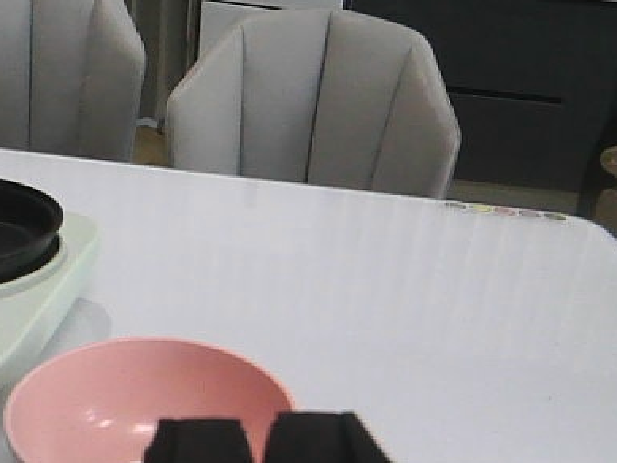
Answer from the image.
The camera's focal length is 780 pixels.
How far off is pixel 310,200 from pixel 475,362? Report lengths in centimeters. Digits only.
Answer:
34.6
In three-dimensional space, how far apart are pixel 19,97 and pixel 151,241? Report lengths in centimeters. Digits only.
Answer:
119.1
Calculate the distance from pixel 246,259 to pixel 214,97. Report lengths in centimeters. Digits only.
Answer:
67.3
